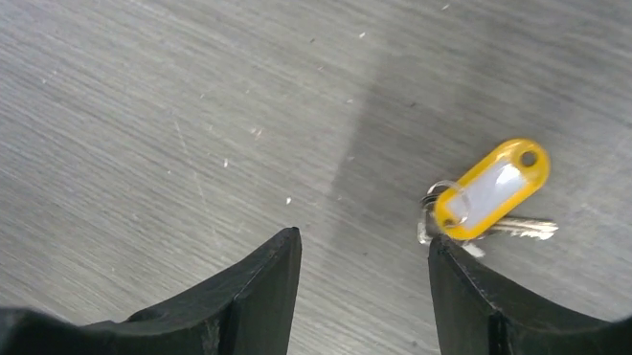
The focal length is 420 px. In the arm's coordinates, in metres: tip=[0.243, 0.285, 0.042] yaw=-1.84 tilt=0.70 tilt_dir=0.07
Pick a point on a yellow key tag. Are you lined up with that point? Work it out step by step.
Yellow key tag: at (507, 177)
Going straight down, the gripper lands at: (383, 219)
Gap right in the picture ≈ 0.049 m
Gap up in the picture ≈ 0.021 m
Picture right, in the arm's axes = (cos(yaw), sin(yaw)) = (cos(-1.84), sin(-1.84)) = (-0.266, -0.964)
Picture up, in the arm's axes = (-sin(yaw), cos(yaw)) = (0.964, -0.266)
Move = gap right * picture right + gap up * picture up = 0.049 * (-0.266, -0.964) + 0.021 * (0.964, -0.266) = (0.007, -0.053) m
Goal = tip + move = (0.243, 0.285) + (0.007, -0.053) = (0.250, 0.232) m
Distance to move = sqrt(0.007^2 + (-0.053)^2) = 0.053 m
Lined up (within 0.02 m)? 0.053 >= 0.02, so no
